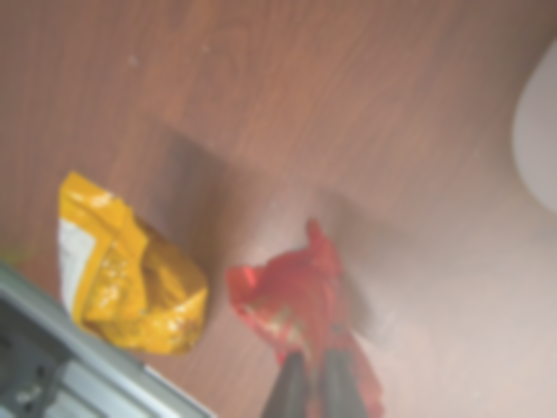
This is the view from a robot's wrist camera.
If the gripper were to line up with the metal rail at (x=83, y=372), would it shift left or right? Hmm, left.
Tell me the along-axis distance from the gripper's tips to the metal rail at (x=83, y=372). About 55 mm.
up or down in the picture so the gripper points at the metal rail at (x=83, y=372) The answer is down.
